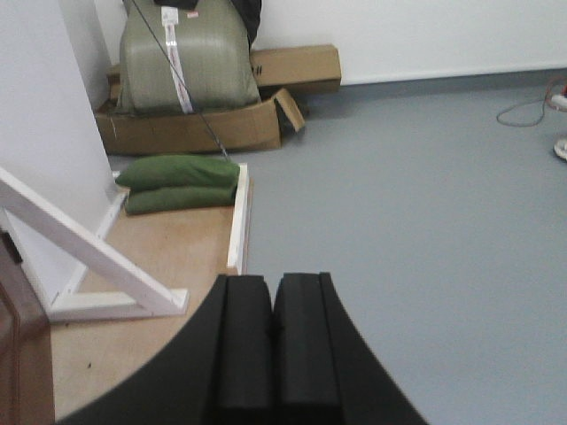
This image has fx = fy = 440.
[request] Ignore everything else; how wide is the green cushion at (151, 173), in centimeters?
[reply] I'd say 12.4 centimeters.
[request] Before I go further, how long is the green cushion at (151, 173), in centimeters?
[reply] I make the green cushion at (151, 173) about 46.1 centimeters.
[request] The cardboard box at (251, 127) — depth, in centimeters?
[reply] Maybe 211.4 centimeters.
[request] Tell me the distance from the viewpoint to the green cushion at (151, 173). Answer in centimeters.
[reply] The green cushion at (151, 173) sits about 172.2 centimeters away.
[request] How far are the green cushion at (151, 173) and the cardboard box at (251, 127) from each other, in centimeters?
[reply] 59.1 centimeters or so.
